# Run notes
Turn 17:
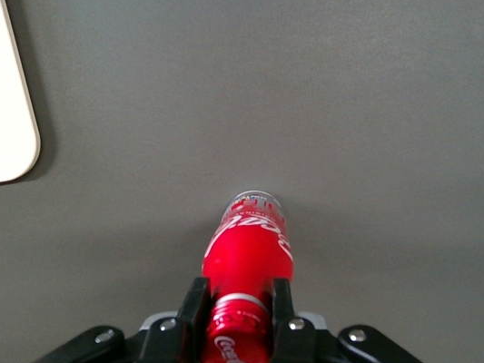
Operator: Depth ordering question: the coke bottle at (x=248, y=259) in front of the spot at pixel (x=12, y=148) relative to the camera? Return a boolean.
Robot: True
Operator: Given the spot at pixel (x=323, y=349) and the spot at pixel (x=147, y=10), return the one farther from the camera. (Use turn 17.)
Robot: I'd go with the spot at pixel (x=147, y=10).
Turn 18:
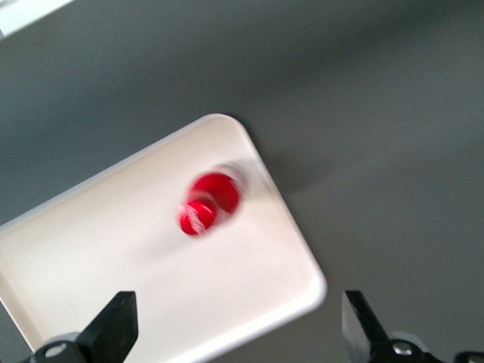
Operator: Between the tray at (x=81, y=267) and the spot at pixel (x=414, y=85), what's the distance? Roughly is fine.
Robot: ~18 inches
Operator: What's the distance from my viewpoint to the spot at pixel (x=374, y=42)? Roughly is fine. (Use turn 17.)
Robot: Roughly 10 inches.
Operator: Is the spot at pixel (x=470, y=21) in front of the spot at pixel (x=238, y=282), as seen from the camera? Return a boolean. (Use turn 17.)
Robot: False
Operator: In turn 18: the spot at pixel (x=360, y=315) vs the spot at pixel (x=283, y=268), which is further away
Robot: The farther one is the spot at pixel (x=283, y=268).
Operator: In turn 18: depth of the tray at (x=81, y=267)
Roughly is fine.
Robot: Maybe 18 inches.
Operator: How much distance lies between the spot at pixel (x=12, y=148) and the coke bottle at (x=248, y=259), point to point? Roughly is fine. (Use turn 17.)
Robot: My estimate is 9 inches.
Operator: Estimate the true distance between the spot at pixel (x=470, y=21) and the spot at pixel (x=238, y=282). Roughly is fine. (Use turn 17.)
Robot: They're about 10 inches apart.
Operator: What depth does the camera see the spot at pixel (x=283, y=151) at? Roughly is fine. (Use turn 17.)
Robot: It's about 11 inches away.
